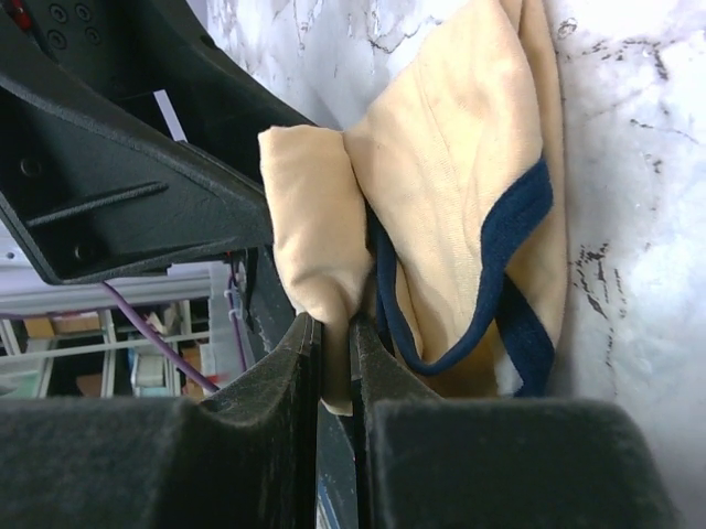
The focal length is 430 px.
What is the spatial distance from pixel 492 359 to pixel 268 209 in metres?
0.07

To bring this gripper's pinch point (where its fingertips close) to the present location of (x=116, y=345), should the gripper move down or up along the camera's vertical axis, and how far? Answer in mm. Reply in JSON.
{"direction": "down", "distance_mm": 495}

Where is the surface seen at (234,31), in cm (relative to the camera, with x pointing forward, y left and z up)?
(39.1, 11.1, 21.6)

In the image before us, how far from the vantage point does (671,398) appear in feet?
0.22

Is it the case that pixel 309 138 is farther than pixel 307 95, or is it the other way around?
pixel 307 95

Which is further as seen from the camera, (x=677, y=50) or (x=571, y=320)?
(x=571, y=320)

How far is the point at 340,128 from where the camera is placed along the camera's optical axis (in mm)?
181

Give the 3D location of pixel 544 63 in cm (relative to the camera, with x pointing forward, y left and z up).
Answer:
(8.1, -3.5, 3.9)

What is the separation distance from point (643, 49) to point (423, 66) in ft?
0.17

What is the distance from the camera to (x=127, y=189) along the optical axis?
135 mm

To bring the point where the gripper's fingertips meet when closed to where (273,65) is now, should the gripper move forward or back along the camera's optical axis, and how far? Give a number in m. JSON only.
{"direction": "forward", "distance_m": 0.127}

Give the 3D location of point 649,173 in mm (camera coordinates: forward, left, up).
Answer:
(68, -46, 15)

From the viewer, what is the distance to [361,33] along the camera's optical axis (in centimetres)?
15.6

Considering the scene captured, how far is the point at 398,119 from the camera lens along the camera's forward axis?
0.12m

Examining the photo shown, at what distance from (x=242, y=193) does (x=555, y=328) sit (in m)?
0.09

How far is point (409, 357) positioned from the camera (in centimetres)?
11.2

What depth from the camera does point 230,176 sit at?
12.7cm

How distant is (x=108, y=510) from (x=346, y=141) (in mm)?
131

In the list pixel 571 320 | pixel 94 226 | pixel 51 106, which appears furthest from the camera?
pixel 94 226

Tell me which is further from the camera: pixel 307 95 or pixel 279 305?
pixel 279 305

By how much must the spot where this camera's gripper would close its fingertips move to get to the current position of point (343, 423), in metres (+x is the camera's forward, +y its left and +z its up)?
(0.066, 0.001, -0.058)

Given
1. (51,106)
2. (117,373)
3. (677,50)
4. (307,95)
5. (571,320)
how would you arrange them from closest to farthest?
(677,50), (571,320), (51,106), (307,95), (117,373)

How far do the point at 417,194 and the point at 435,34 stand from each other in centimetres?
3.8

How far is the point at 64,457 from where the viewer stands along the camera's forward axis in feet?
0.10

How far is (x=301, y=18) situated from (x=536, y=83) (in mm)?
173

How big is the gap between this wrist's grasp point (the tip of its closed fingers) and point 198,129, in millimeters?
104

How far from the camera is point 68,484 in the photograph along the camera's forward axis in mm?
29
